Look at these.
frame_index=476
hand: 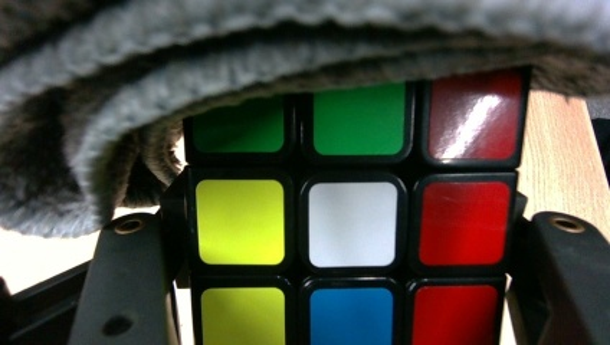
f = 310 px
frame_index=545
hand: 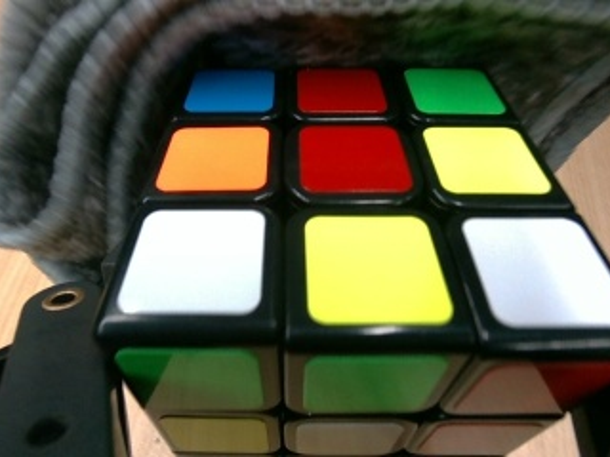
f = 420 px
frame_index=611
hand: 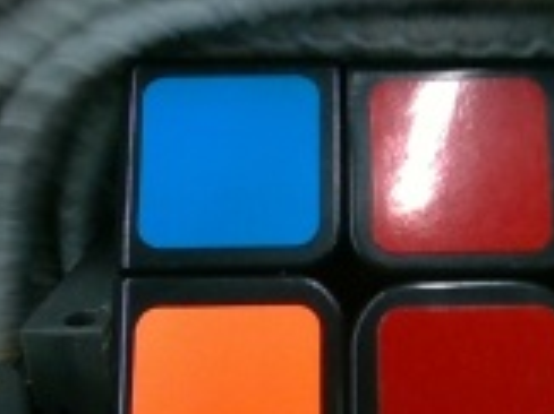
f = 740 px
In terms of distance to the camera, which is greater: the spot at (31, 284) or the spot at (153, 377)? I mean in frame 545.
spot at (31, 284)
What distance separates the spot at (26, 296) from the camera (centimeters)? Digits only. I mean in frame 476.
6.2
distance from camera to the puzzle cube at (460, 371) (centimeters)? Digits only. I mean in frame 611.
7.1
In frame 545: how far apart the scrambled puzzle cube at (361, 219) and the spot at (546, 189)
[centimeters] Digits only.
3.3
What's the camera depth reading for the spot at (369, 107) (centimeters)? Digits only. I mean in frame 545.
8.4
